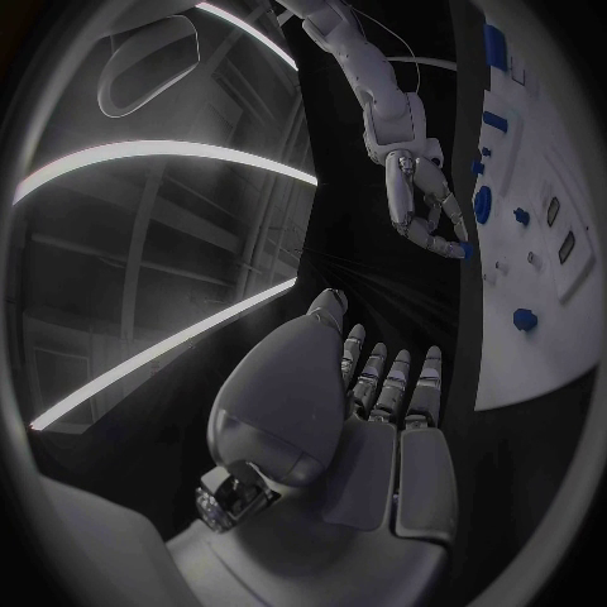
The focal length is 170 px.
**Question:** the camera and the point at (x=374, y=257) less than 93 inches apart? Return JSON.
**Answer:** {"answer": true}

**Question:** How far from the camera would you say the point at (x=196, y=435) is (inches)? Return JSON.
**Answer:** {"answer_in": 20.8}

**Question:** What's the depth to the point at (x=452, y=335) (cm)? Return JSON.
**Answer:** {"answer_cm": 77.1}

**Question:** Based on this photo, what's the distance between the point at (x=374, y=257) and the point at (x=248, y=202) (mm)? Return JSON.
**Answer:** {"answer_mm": 2313}

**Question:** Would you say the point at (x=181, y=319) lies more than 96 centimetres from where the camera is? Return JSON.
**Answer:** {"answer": true}

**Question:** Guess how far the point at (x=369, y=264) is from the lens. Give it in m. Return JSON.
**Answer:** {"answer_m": 1.238}

